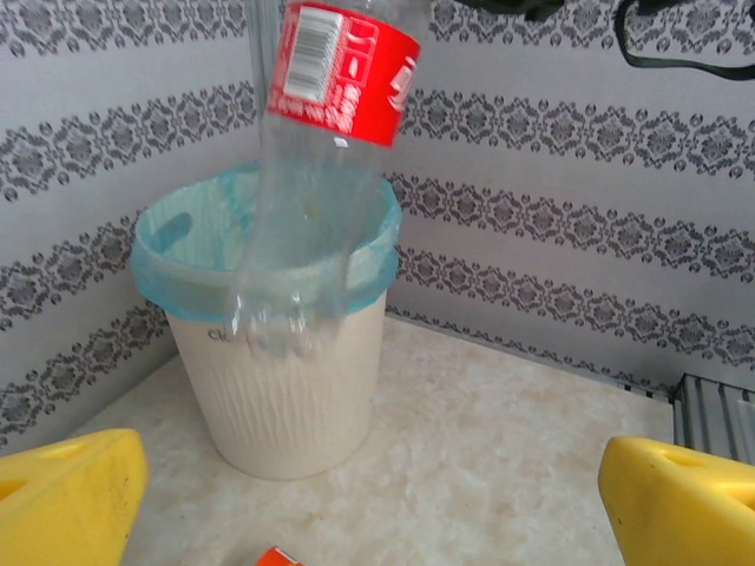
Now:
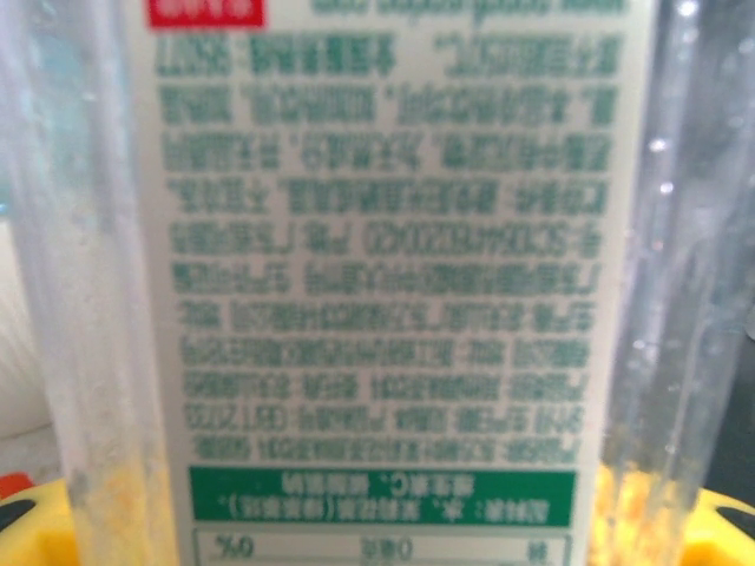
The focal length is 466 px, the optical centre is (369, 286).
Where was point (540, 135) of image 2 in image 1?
out of view
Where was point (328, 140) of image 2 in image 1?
out of view
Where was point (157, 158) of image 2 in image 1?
out of view
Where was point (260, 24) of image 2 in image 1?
out of view
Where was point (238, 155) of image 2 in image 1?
out of view
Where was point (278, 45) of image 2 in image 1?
out of view
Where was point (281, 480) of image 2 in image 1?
out of view
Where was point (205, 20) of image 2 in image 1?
out of view
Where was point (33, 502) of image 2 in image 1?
on the gripper
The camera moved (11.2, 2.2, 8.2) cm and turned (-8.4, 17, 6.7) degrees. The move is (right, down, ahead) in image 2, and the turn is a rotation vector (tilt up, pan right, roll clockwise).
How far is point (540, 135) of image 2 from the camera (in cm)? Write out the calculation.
In image 1: out of view, so can't triangulate
Depth ≈ 4.7 cm
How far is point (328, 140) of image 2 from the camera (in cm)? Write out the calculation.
In image 1: out of view, so can't triangulate
Depth ≈ 4.7 cm
